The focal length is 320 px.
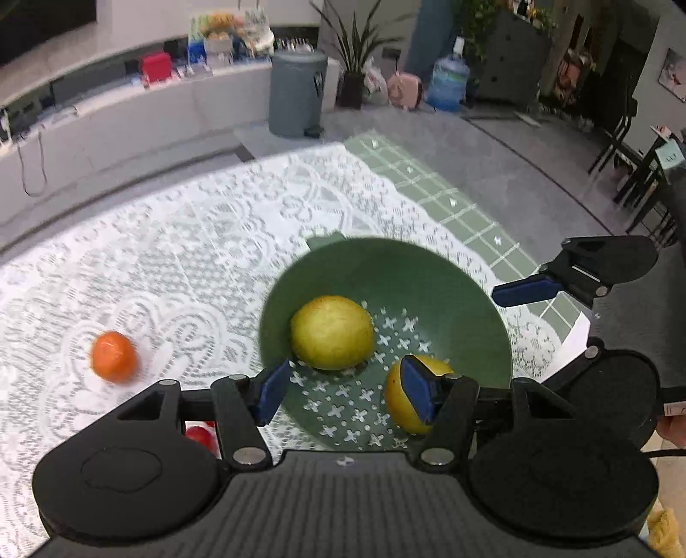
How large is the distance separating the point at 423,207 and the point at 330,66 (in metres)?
1.36

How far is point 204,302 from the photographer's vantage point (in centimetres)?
31.1

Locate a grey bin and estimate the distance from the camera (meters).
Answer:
(299, 92), 1.202 meters

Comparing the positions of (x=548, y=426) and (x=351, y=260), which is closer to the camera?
(x=548, y=426)

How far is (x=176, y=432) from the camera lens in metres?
0.06

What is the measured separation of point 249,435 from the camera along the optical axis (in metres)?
0.07

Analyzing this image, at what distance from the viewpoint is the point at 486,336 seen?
0.26 metres

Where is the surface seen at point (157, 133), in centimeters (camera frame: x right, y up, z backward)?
(-83.9, 68.6, -113.5)

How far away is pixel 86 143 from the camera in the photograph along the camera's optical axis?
0.92 m

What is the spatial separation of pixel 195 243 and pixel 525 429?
1.254 feet

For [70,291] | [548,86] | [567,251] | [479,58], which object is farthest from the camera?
[548,86]

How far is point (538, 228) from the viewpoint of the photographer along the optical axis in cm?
124.4

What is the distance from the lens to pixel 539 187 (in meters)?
1.52

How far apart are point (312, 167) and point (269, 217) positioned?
5.58 inches

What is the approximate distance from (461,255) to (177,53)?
5.391 ft

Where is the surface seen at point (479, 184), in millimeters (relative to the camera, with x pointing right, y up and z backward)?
(646, 490, -1385)

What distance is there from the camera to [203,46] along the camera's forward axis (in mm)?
1101

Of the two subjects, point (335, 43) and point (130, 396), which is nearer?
point (130, 396)
